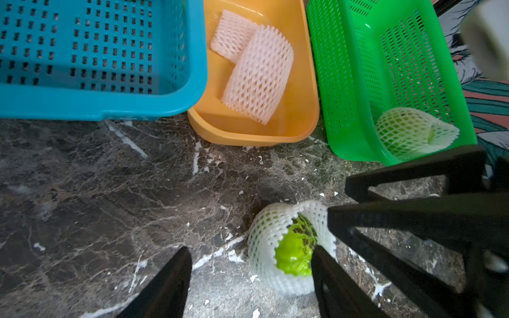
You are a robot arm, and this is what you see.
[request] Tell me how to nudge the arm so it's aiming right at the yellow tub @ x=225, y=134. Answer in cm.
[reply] left by 2.3 / up by 2.8
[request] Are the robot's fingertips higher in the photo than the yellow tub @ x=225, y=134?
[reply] no
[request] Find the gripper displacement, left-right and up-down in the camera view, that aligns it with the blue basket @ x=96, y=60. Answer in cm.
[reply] left by 17.3 / up by 8.6
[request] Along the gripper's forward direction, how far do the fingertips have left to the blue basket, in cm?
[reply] 16.2
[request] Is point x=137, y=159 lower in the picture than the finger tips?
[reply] no
